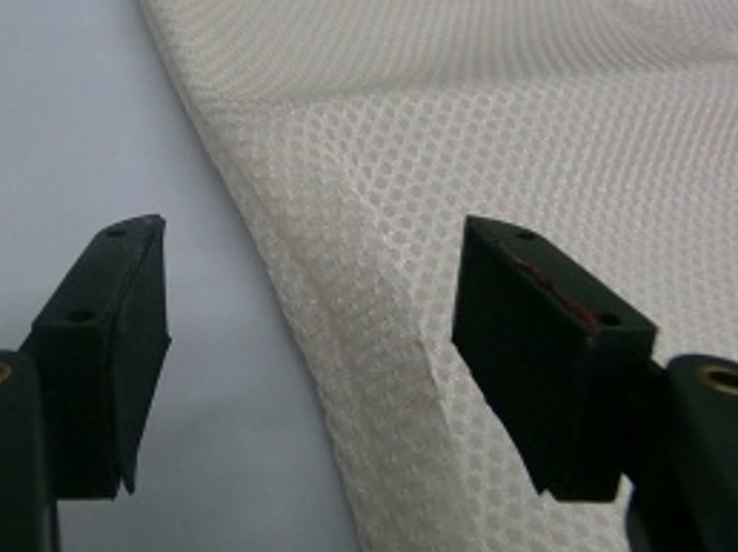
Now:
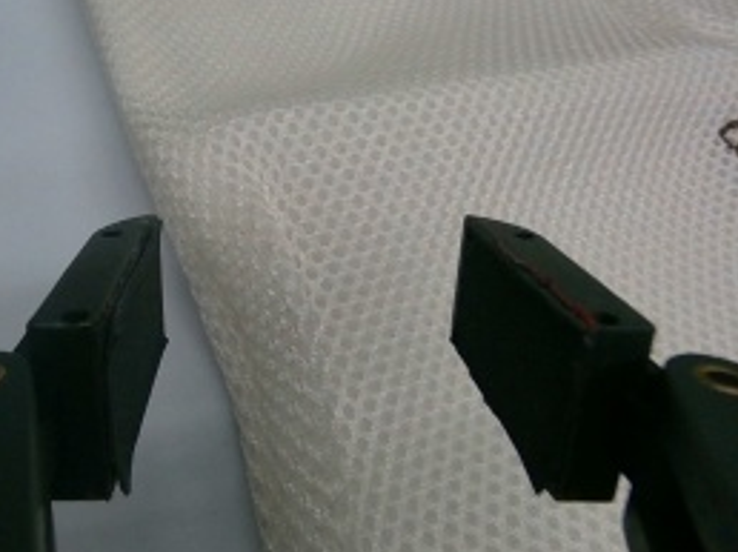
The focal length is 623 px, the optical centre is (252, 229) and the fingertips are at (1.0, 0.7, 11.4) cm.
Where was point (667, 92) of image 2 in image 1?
[723, 102]
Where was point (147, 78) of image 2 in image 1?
[216, 73]
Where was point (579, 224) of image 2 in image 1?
[648, 224]
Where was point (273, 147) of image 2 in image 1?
[352, 132]
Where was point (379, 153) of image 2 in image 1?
[453, 142]
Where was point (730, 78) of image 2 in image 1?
out of view
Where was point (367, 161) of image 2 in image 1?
[443, 150]
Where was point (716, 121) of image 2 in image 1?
out of view
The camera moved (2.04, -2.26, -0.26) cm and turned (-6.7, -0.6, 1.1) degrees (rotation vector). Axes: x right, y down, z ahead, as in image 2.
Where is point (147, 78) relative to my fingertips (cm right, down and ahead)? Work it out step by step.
Match in image 1: (216, 73)
Lens distortion: small
With the camera's turn undone = (216, 73) rotated by (6.7, 0.6, -1.1) degrees = (218, -6)
Parallax in y = -6 - 78 = -84 px
Pixels from centre = -6 - 229 = -235 px
Depth = (focal length * move down - pixels from centre * move ahead) / parallax = (623 * (-2.26) - (-235) * (-0.26)) / (-84) = (-1407.98 - 61.1) / (-84) = -1469.08 / (-84) = 17.5 cm
Right of the camera = (x - centre x) * depth / focal length = (147 - 252) * 17.5 / 623 = -2.9 cm
Down from the camera = (y - centre y) * depth / focal length = (78 - 229) * 17.5 / 623 = -4.2 cm
From the fingertips = (right, down, depth) - fingertips = (-2.9, -4.2, 17.5) - (1.0, 0.7, 11.4) = (-3.9, -4.9, 6.1) cm
Between the fingers? no
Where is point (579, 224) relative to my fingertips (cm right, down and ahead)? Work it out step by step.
Match in image 1: (648, 224)
Lens distortion: small
With the camera's turn undone = (648, 224) rotated by (6.7, 0.6, -1.1) degrees = (660, 143)
Parallax in x = 660 - 579 = 81 px
Pixels from centre = 660 - 252 = 408 px
Depth = (focal length * move right - pixels from centre * move ahead) / parallax = (623 * 2.04 - 408 * (-0.26)) / 81 = (1270.92 - (-106.08)) / 81 = 1377 / 81 = 17.0 cm
Right of the camera = (x - centre x) * depth / focal length = (579 - 252) * 17.0 / 623 = 8.9 cm
Down from the camera = (y - centre y) * depth / focal length = (224 - 229) * 17.0 / 623 = -0.1 cm
From the fingertips = (right, down, depth) - fingertips = (8.9, -0.1, 17.0) - (1.0, 0.7, 11.4) = (7.9, -0.8, 5.6) cm
Between the fingers? no
